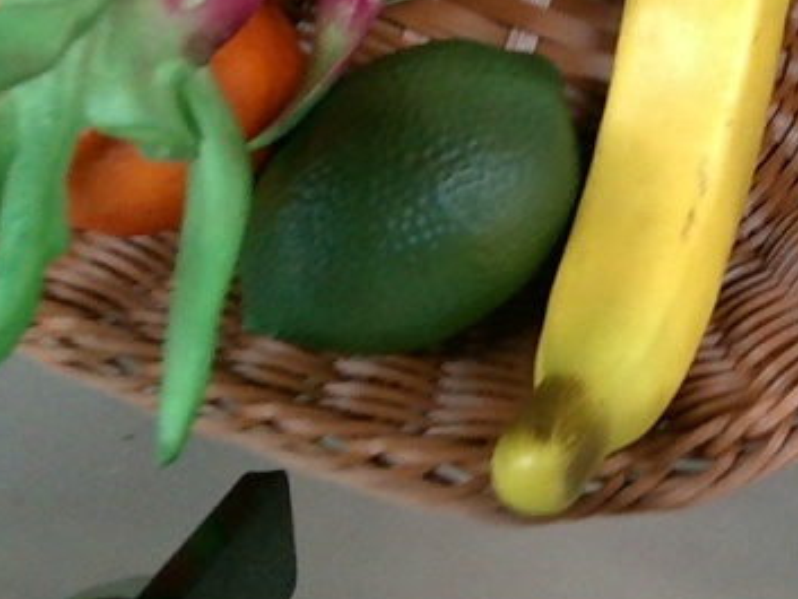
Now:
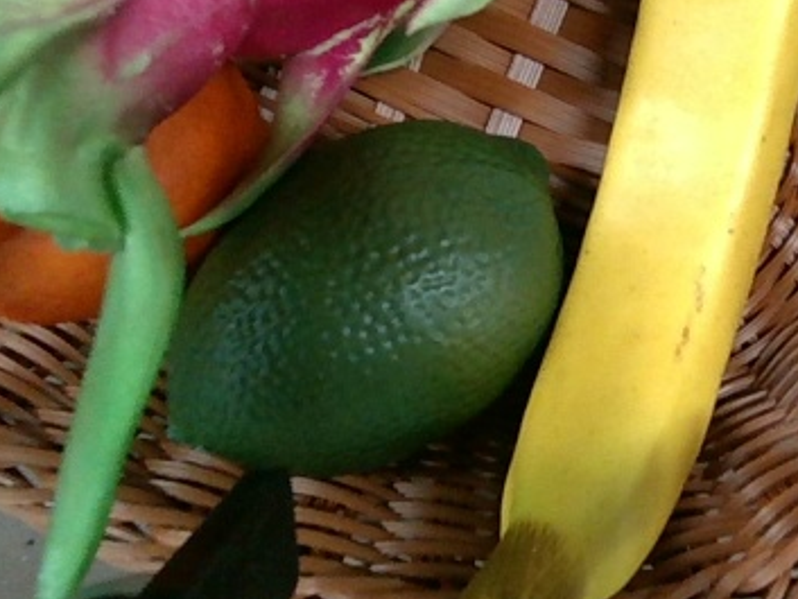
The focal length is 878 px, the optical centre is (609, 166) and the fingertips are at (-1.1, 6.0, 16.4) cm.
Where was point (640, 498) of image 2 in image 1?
[656, 356]
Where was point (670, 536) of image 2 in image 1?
[684, 396]
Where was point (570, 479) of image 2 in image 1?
[592, 340]
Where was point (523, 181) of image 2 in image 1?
[539, 88]
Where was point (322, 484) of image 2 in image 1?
[378, 366]
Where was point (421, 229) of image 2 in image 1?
[450, 132]
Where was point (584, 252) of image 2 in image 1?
[598, 150]
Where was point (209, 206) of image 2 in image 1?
[264, 125]
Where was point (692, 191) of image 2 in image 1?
[692, 89]
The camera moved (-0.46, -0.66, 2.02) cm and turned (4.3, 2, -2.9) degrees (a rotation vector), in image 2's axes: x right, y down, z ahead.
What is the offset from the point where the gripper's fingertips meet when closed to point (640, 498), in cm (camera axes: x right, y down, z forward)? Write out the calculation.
In image 1: (656, 356)
Lens distortion: small
With the camera's turn undone = (656, 356) rotated by (-4.3, -2, 2.9) degrees = (614, 427)
Disparity in y = 427 - 498 = -71 px
Pixels from centre = 427 - 166 = 261 px
Depth = (focal length * move down - pixels from centre * move ahead) / disparity = (878 * (-0.66) - 261 * 2.02) / (-71) = (-579.48 - 527.22) / (-71) = -1106.7 / (-71) = 15.6 cm
Right of the camera = (x - centre x) * depth / focal length = (640 - 609) * 15.6 / 878 = 0.6 cm
Down from the camera = (y - centre y) * depth / focal length = (498 - 166) * 15.6 / 878 = 5.9 cm
From the fingertips = (right, down, depth) - fingertips = (0.6, 5.9, 15.6) - (-1.1, 6.0, 16.4) = (1.7, -0.1, -0.8) cm
Between the fingers? yes
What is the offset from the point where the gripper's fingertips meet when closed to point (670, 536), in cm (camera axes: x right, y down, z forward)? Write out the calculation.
In image 1: (684, 396)
Lens distortion: small
With the camera's turn undone = (684, 396) rotated by (-4.3, -2, 2.9) degrees = (641, 470)
Disparity in y = 470 - 536 = -66 px
Pixels from centre = 470 - 166 = 304 px
Depth = (focal length * move down - pixels from centre * move ahead) / disparity = (878 * (-0.66) - 304 * 2.02) / (-66) = (-579.48 - 614.08) / (-66) = -1193.56 / (-66) = 18.1 cm
Right of the camera = (x - centre x) * depth / focal length = (670 - 609) * 18.1 / 878 = 1.3 cm
Down from the camera = (y - centre y) * depth / focal length = (536 - 166) * 18.1 / 878 = 7.6 cm
From the fingertips = (right, down, depth) - fingertips = (1.3, 7.6, 18.1) - (-1.1, 6.0, 16.4) = (2.4, 1.6, 1.7) cm
Between the fingers? no
